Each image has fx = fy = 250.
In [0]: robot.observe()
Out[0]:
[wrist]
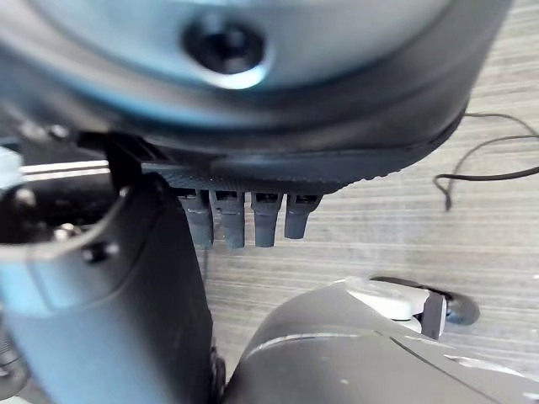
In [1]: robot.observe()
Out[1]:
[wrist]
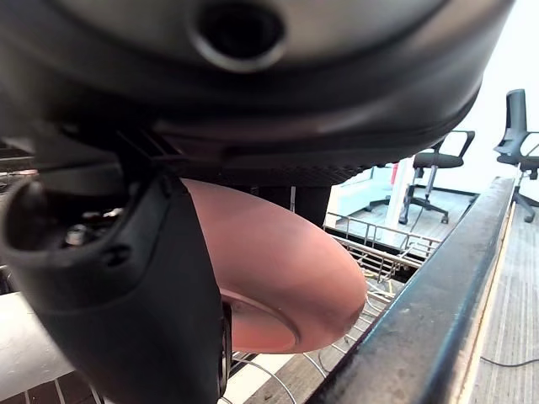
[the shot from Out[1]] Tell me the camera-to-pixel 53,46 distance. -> roughly 40mm
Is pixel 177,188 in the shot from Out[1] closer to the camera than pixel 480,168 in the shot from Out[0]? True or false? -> true
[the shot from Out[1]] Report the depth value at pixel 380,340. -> roughly 99mm
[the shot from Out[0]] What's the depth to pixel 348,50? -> roughly 46mm
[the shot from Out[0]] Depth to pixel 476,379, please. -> roughly 102mm
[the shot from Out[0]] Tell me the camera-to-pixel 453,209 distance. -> roughly 574mm
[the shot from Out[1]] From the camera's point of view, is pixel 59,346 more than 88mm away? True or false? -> false
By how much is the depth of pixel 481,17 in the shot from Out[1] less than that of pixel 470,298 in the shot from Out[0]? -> 501mm
